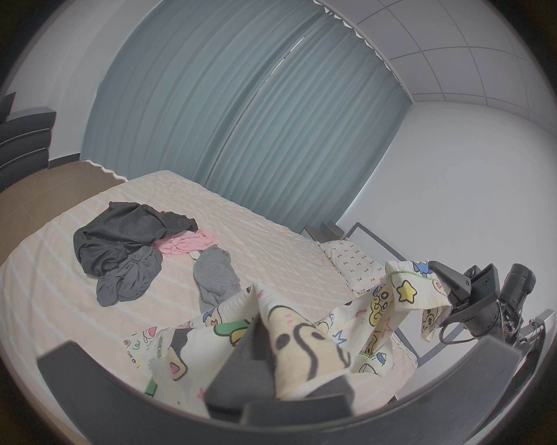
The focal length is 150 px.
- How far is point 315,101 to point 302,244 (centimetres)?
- 142.4 centimetres
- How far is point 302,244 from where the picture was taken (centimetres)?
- 132.9 centimetres
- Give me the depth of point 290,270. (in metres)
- 0.838 metres
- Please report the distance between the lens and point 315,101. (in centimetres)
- 123.1 centimetres
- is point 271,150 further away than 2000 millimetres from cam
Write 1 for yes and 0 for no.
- 0
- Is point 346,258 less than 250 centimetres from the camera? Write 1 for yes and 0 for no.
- 1
